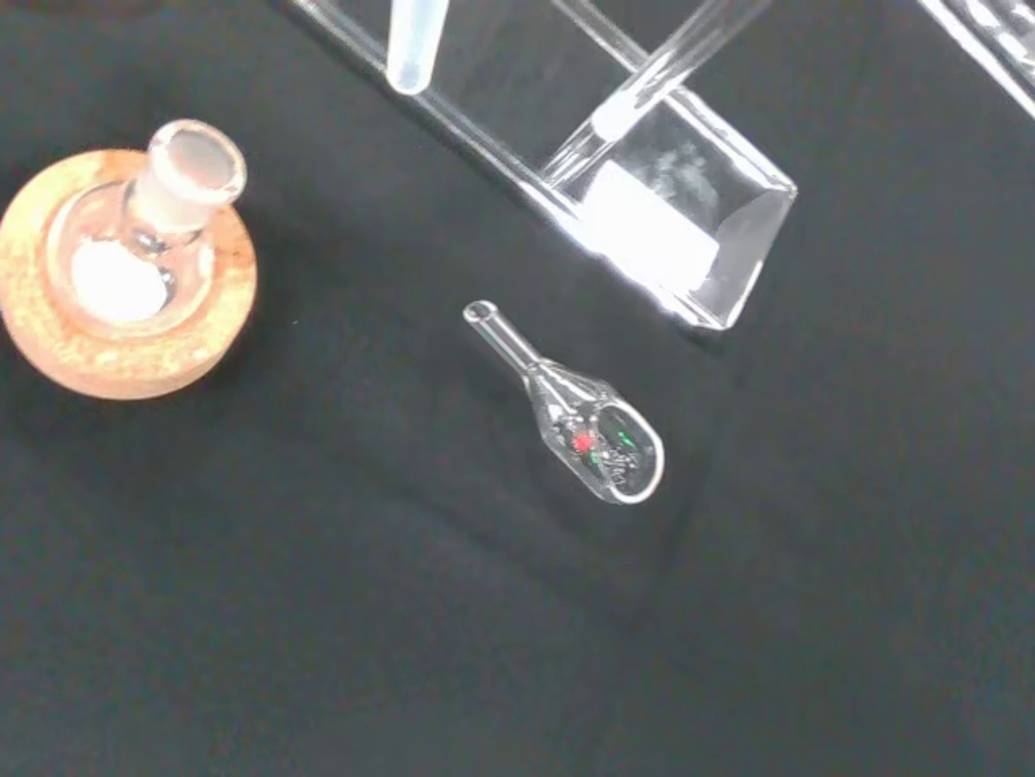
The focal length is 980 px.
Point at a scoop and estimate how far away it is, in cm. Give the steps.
Position in the image: (579, 420)
Endpoints: (468, 305), (654, 491)
Span in the image = √((654 - 468)² + (491 - 305)²) = 263 px
Real span ≈ 10.9 cm
Depth = focal length × real span / span in the image = 980 × 10.9 / 263 = 40.6 cm
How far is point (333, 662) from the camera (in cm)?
35.4
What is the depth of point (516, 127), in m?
0.440
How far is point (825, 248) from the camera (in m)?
0.506
